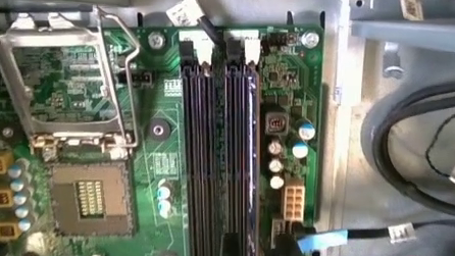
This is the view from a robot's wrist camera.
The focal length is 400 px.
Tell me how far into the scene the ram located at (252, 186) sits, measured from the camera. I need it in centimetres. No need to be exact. 19cm.
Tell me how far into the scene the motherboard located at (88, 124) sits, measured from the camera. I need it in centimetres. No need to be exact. 19cm.
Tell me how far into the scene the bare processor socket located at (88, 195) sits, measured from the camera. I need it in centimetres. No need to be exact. 21cm.
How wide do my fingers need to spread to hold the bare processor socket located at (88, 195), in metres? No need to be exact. 0.04m.
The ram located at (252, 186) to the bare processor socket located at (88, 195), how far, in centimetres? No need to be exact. 9cm.
